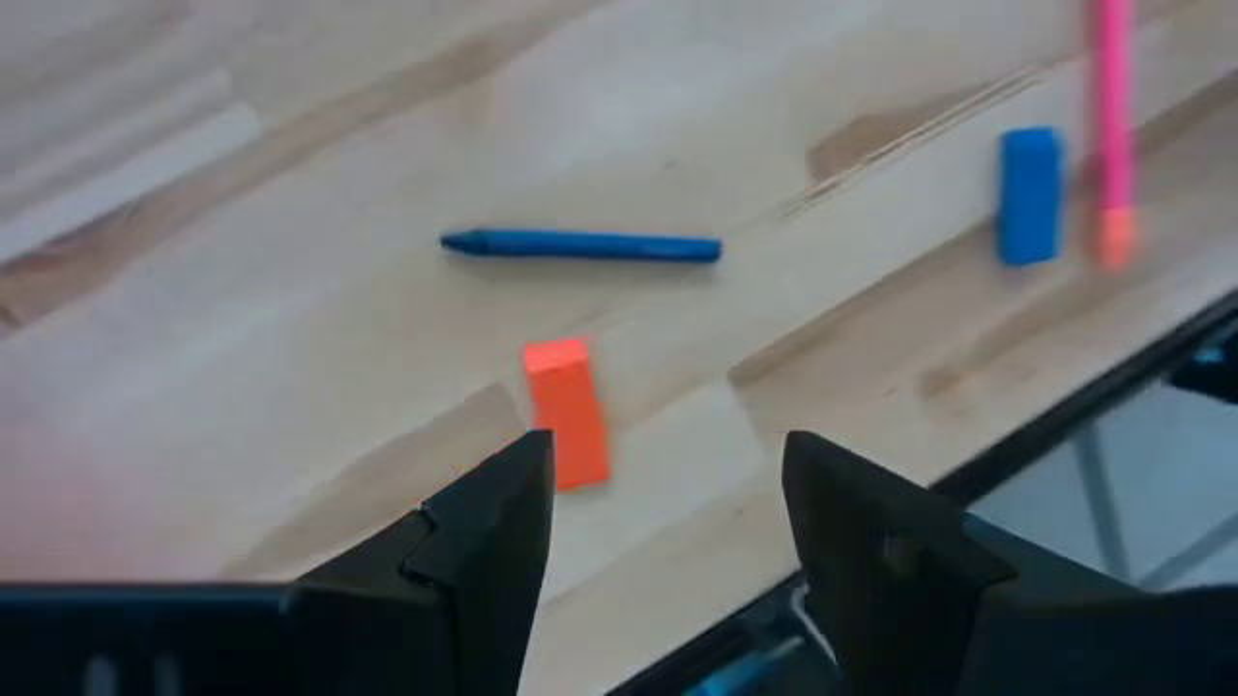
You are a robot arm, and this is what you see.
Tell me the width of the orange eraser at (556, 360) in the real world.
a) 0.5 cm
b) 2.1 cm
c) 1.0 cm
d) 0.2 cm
b)
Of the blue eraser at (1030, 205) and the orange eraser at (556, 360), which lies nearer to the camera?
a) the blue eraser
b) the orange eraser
b)
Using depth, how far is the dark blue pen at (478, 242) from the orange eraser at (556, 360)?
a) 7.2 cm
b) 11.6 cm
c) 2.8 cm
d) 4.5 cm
d)
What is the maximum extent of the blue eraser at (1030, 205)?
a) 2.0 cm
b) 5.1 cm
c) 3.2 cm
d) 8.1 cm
b)
